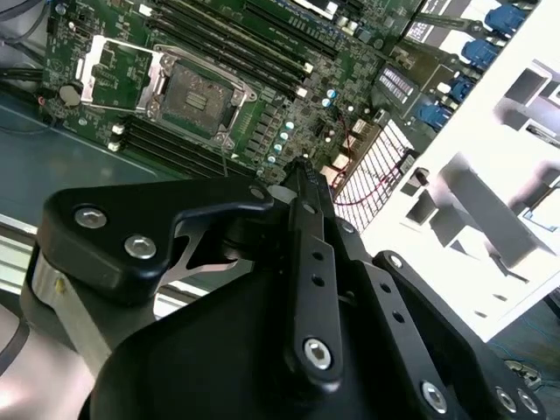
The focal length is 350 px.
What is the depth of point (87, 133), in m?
0.362
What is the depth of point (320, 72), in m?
0.321
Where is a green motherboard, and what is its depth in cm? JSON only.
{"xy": [193, 87], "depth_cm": 33.1}
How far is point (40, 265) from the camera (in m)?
0.079
